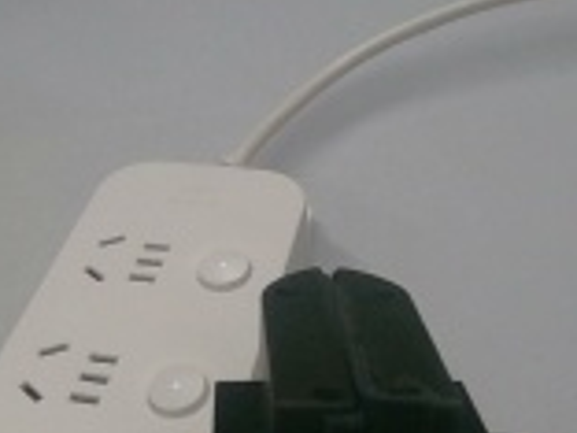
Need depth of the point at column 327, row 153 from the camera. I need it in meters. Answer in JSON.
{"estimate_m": 0.322}
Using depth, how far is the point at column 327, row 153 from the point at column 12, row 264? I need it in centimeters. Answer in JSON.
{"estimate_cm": 12.7}
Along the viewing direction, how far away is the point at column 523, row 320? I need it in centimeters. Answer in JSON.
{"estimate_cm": 25.2}
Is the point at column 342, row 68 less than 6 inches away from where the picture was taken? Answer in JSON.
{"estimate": false}
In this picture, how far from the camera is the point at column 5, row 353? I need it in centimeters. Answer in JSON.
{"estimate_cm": 20.8}
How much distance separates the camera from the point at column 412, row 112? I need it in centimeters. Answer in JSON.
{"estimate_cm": 34.0}
